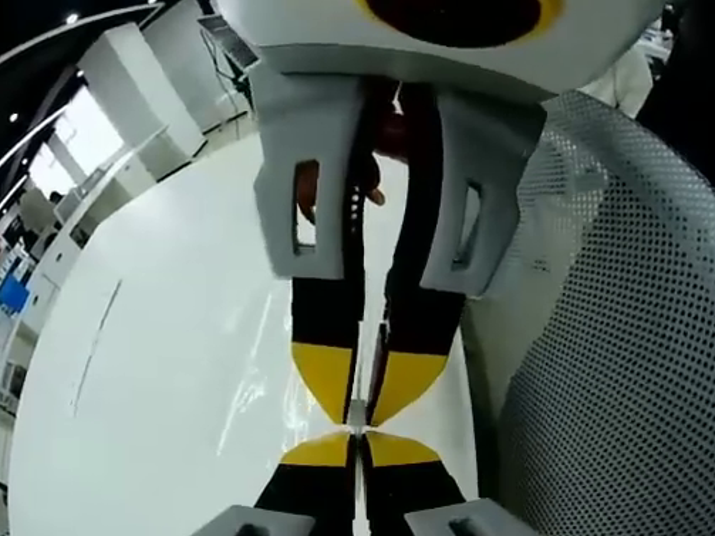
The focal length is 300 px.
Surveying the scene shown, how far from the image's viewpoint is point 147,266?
0.459 metres

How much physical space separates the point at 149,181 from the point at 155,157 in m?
1.239

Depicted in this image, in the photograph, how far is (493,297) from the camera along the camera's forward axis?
230mm

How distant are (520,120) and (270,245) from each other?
86 millimetres

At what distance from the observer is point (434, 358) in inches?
4.13

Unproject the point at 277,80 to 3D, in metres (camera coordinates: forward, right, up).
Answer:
(0.068, -0.021, 0.051)

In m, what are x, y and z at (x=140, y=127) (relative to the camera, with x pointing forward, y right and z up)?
(3.203, -3.137, 2.154)

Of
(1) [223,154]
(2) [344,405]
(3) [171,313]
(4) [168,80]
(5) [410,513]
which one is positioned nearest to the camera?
(5) [410,513]

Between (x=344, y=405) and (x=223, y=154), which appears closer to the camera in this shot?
(x=344, y=405)

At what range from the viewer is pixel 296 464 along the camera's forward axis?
7.6 centimetres

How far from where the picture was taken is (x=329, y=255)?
0.093 m

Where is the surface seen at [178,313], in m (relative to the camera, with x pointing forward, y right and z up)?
(0.338, -0.232, -0.055)

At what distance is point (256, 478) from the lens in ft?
0.598

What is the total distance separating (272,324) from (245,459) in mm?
130

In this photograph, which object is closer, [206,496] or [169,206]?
[206,496]

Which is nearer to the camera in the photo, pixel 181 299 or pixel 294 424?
pixel 294 424

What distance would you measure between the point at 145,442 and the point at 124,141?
505.1 cm

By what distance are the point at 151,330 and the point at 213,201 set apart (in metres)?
0.276

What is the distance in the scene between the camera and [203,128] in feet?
13.675

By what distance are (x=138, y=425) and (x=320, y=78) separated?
0.374 metres

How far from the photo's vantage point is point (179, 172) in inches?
30.67

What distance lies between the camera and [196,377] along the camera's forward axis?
0.263 meters

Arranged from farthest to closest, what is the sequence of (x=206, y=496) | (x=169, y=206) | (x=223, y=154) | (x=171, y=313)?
(x=223, y=154), (x=169, y=206), (x=171, y=313), (x=206, y=496)
